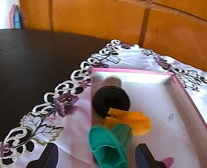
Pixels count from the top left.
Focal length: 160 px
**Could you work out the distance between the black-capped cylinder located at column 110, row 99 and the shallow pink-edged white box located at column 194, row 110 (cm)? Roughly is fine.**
16

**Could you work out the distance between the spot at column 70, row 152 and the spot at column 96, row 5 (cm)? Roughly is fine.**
52

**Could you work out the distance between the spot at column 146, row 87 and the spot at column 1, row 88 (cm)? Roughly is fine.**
32

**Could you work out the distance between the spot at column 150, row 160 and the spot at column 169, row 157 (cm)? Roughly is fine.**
15

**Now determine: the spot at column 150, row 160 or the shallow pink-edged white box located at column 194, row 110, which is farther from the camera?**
shallow pink-edged white box located at column 194, row 110

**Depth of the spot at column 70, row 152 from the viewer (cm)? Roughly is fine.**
20

